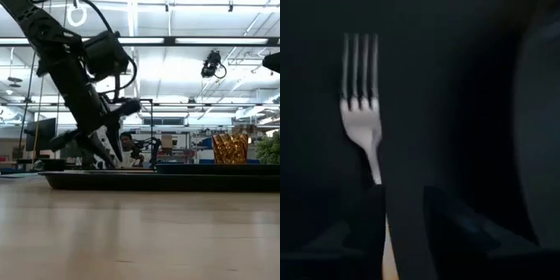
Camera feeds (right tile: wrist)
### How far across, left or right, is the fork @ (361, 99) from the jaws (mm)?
22 mm to the left.

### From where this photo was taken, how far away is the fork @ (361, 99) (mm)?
Looks like 143 mm.

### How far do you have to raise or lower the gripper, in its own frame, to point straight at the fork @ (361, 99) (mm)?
33 mm up.

